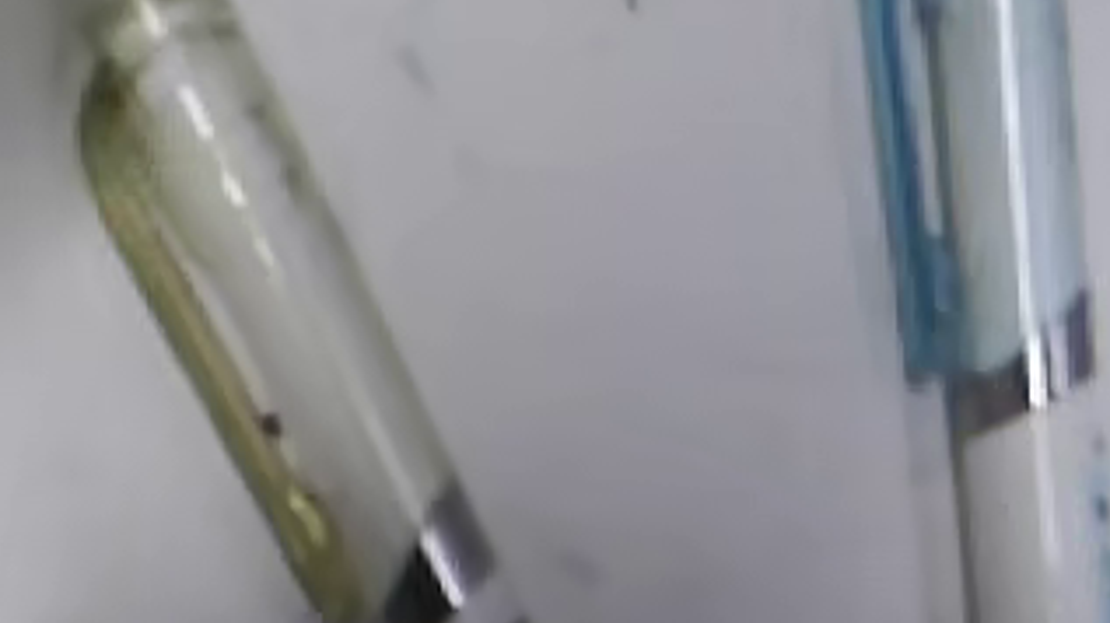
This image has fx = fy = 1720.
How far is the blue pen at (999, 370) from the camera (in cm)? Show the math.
Actual size ≈ 1.8 cm
Edges: (903, 380), (1095, 361)
Apparent size = sqrt((1095 - 903)^2 + (380 - 361)^2) = 193 px
Distance = focal length * actual size / apparent size = 1720 * 1.8 / 193 = 16.0 cm
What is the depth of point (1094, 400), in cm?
15.1
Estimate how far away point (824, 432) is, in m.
0.15
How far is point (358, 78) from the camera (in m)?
0.14
